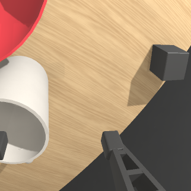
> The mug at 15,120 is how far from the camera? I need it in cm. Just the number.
22.8
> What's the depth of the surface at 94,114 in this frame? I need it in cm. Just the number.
30.0
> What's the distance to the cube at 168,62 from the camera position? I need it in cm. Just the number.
23.6
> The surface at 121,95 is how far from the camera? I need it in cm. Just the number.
29.5
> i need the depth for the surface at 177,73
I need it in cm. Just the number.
24.9
